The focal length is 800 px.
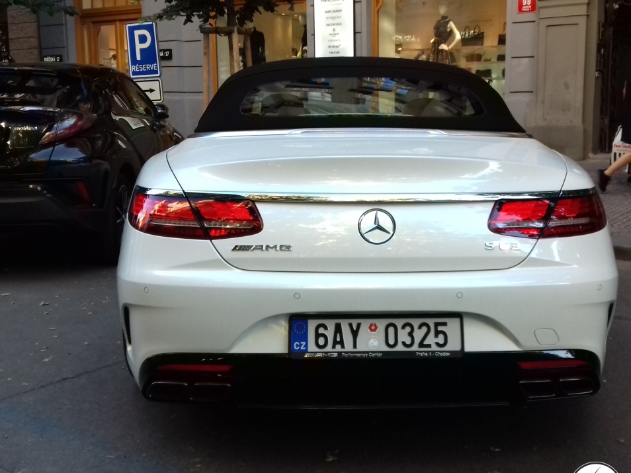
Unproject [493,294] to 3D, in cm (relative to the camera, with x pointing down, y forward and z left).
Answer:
(19, 261, -58)

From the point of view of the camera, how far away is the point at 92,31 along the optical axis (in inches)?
749

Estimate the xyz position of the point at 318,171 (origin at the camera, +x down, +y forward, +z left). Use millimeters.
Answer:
(-220, 2711, -10)

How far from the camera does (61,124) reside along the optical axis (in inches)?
230

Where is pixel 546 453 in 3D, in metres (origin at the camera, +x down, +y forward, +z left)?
(0.82, 3.02, -0.87)

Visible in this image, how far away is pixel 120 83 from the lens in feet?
24.1

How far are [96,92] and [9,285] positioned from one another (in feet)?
5.46

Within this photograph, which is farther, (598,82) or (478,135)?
(598,82)

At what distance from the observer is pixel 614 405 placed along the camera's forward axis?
3513 millimetres

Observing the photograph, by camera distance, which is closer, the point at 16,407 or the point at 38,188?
the point at 16,407

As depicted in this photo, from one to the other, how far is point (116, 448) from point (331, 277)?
1194 millimetres

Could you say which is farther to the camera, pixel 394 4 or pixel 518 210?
pixel 394 4

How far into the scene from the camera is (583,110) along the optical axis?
12352 millimetres

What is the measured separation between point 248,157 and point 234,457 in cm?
113

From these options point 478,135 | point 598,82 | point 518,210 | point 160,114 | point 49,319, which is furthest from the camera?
point 598,82

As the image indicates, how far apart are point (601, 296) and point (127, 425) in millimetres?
1978

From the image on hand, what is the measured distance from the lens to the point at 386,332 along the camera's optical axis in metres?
2.65

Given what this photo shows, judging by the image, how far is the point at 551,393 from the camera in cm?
269

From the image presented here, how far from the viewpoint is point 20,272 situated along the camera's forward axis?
647 centimetres

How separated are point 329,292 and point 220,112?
5.25 ft

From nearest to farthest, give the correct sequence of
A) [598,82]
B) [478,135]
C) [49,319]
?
[478,135] → [49,319] → [598,82]

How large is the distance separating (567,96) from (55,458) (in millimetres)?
10925

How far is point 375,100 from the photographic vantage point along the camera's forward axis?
404 centimetres
